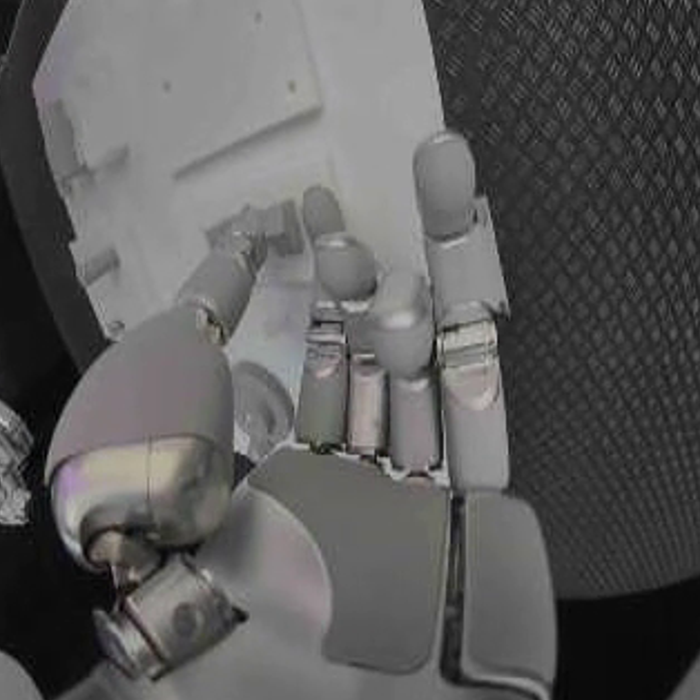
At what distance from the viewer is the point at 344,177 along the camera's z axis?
12.9 cm

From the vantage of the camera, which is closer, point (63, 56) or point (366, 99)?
point (366, 99)

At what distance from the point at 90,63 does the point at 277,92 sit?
0.173m

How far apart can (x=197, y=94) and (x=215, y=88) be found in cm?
1.3

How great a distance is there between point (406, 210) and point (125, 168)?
0.200m

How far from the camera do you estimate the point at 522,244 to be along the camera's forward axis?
12.5cm

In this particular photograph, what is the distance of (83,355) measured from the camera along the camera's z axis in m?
0.424

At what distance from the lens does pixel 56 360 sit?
90.6cm

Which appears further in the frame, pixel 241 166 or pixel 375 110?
pixel 241 166

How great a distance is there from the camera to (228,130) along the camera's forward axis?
0.409 ft

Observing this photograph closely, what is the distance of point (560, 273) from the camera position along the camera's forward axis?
0.409 feet

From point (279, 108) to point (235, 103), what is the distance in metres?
0.025

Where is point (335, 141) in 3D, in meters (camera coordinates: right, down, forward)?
(-0.004, -0.073, 0.122)

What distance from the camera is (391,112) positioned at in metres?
0.109

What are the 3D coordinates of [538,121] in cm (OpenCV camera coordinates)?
(8.0, -6.8, 9.8)

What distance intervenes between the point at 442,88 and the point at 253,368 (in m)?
0.185

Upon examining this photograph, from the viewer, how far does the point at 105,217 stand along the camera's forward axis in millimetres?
201

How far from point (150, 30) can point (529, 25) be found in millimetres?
192

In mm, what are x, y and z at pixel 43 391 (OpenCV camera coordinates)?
(-1246, 213, 860)

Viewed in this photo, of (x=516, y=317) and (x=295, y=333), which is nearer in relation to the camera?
(x=516, y=317)

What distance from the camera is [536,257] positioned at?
0.125m
